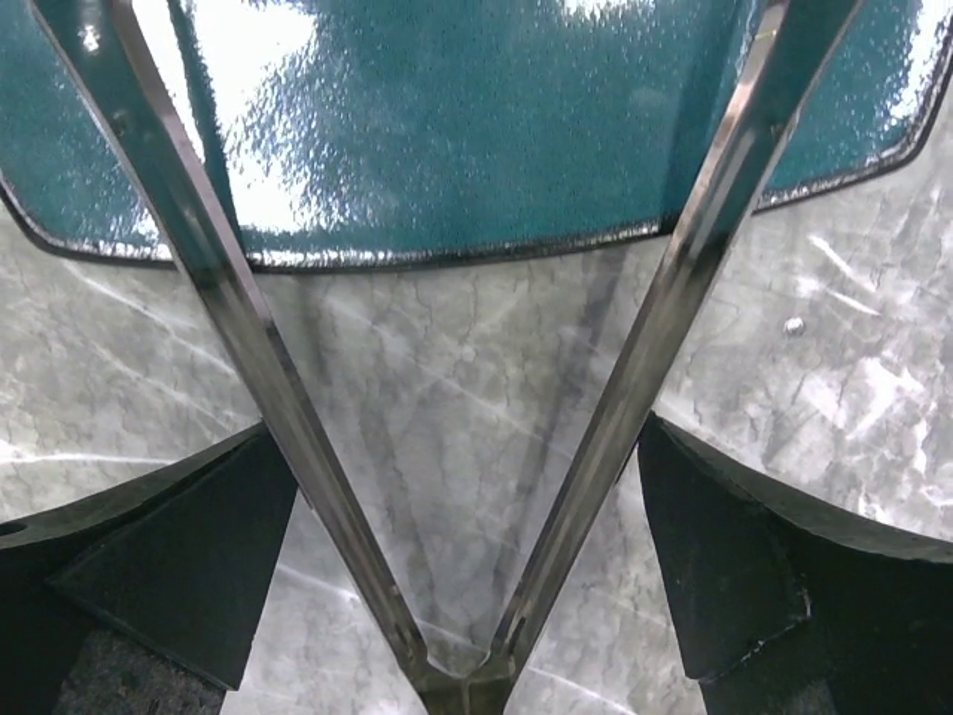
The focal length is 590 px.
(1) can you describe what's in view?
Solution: a glossy teal item with a dark rim, maybe a plate or tray, sits on a grey marbled surface and is cut off by the top of the frame. two shiny metal bars come together in a v shape near the bottom. black gripper fingers reach in from the left and right.
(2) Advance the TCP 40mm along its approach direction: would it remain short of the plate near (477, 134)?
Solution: Nope
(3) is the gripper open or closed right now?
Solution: it's open, with a wide gap between the two black fingers.
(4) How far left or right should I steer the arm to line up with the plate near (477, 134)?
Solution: Right 3mm
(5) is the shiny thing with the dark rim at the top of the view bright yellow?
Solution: no, it's a dark teal colour.
